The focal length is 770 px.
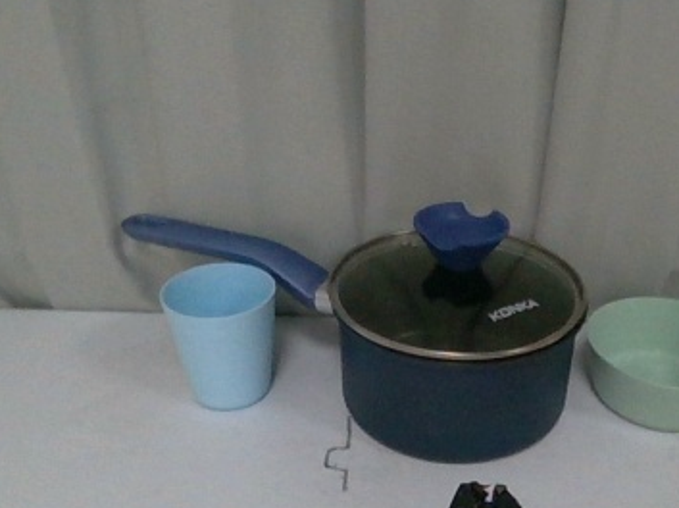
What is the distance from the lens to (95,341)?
627mm

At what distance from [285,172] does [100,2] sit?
159 mm

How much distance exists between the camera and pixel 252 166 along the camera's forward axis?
0.56 metres

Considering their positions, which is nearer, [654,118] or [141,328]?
[654,118]

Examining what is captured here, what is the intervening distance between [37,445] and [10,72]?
0.25 meters

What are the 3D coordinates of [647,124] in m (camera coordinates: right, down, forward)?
(0.207, -0.087, 0.512)

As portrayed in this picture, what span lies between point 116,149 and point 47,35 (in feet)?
0.28

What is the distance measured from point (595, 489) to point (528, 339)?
10.8 centimetres

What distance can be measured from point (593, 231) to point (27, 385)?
434mm

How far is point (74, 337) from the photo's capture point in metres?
0.63

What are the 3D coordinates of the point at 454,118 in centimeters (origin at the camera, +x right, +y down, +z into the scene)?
(7.9, -9.2, 53.0)

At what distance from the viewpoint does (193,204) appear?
1.909 ft

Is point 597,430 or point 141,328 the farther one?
point 141,328

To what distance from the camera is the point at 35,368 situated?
1.951 feet

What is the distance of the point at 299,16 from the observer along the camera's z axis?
509 millimetres

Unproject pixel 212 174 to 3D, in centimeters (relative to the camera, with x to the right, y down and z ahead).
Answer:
(-9.0, -5.6, 56.6)

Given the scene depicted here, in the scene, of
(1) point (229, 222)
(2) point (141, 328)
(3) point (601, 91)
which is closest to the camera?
(3) point (601, 91)

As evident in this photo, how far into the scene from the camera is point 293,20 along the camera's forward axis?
510 millimetres

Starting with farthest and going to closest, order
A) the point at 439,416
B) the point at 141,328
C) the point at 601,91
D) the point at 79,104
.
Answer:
1. the point at 141,328
2. the point at 79,104
3. the point at 601,91
4. the point at 439,416

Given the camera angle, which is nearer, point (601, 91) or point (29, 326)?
point (601, 91)

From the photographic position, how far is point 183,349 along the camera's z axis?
1.709 ft

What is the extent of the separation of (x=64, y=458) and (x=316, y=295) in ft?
0.65

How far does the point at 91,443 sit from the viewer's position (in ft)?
1.70
